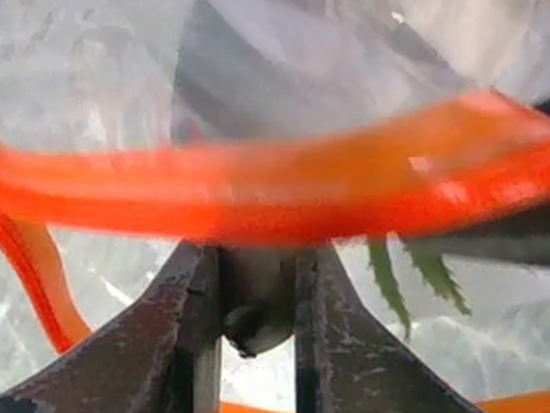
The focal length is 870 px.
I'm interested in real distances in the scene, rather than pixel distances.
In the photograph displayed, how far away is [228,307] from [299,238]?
1.2 cm

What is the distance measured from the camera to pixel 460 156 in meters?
0.093

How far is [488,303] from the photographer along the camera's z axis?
0.409 m

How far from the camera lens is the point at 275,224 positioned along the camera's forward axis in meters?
0.107

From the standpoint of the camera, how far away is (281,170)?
0.346 feet

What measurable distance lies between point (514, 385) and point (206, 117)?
322mm

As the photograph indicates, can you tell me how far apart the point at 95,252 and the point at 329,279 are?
0.280m

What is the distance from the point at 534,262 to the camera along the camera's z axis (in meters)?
0.112

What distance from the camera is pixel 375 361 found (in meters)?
0.091

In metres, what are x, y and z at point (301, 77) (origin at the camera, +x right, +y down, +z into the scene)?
(0.005, -0.022, 0.147)

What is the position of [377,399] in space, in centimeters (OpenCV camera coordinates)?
(0.9, 1.8, 8.0)

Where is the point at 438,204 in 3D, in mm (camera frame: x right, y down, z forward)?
(18, 0, 93)

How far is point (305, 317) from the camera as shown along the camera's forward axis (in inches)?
4.20

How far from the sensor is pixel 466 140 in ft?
0.306

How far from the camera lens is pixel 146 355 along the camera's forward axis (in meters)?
0.093
